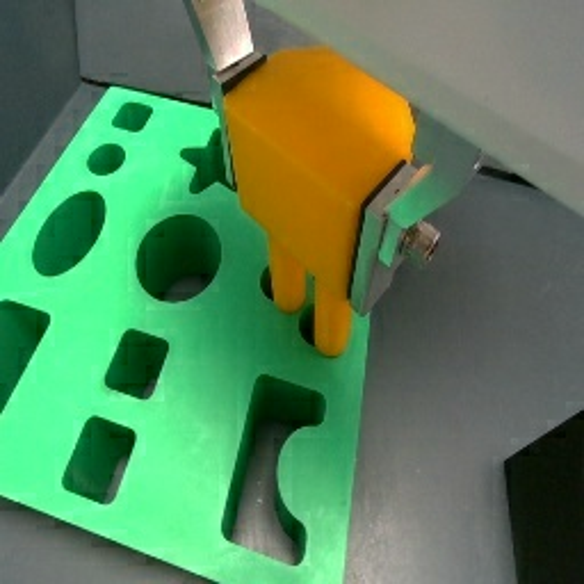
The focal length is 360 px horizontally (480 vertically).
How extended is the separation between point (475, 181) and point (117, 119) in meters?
0.320

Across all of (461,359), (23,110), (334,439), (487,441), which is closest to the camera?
(334,439)

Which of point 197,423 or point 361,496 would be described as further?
point 361,496

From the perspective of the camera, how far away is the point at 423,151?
9.1 cm

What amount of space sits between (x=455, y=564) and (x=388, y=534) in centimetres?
3.8

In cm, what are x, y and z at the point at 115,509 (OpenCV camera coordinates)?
(-7.7, 7.4, 15.9)

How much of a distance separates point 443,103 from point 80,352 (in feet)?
0.636

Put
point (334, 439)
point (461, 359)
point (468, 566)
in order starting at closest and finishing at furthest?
point (334, 439) < point (468, 566) < point (461, 359)

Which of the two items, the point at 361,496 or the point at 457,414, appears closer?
the point at 361,496

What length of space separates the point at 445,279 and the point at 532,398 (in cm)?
8.6

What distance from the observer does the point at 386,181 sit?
4.47 inches

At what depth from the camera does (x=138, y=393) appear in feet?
0.725

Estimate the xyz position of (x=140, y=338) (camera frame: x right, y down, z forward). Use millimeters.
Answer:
(-82, 20, 201)

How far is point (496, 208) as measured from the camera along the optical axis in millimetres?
321

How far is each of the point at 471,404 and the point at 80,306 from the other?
0.252m

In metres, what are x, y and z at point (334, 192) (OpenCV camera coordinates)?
(0.016, -0.024, 0.113)

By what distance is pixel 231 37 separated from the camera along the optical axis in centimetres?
13.3

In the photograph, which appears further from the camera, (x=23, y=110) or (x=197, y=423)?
(x=23, y=110)

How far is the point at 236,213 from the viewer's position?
23.8 cm

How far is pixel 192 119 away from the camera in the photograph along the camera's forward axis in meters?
0.278

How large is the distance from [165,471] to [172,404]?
24mm

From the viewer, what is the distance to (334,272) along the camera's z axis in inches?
5.33

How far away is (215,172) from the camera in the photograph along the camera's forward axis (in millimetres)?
284
